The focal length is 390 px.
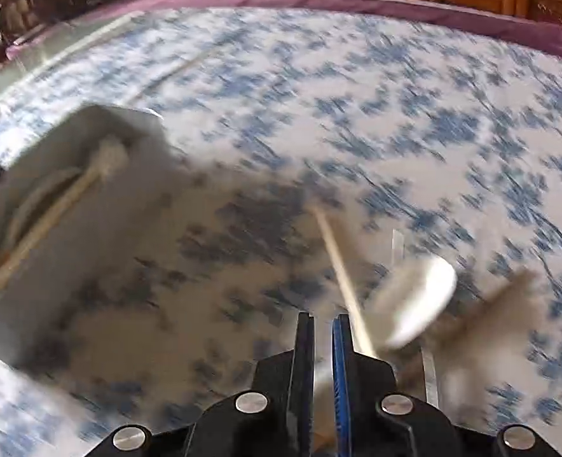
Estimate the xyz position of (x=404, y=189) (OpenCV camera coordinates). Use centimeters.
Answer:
(8.9, -2.9, 27.5)

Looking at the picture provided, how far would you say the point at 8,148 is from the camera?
0.41m

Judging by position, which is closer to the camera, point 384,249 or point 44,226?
point 384,249

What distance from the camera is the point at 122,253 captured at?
26.3 cm

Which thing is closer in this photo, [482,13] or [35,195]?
[35,195]

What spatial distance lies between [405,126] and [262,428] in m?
0.31

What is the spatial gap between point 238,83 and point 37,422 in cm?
37.6

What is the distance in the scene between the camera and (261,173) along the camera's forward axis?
0.30m

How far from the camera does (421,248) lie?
0.777ft

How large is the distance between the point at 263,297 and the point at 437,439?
0.548 ft

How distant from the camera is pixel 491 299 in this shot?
0.20 m

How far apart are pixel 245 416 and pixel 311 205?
207mm

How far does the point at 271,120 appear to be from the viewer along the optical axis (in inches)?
13.96

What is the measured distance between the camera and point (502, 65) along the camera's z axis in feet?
1.36

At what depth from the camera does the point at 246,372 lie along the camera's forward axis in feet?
0.64

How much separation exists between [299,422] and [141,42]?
2.164 feet

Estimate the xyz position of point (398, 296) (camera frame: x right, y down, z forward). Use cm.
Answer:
(6.4, 3.7, 20.5)

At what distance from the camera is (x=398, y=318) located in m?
0.20

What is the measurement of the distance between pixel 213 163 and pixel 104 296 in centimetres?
14.1

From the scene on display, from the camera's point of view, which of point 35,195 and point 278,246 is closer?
point 278,246

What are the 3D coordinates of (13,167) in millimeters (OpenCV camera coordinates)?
(-228, -51, 272)

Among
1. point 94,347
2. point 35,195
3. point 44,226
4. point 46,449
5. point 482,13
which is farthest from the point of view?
point 482,13

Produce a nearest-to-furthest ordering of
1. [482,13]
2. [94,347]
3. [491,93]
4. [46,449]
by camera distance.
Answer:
[46,449] → [94,347] → [491,93] → [482,13]
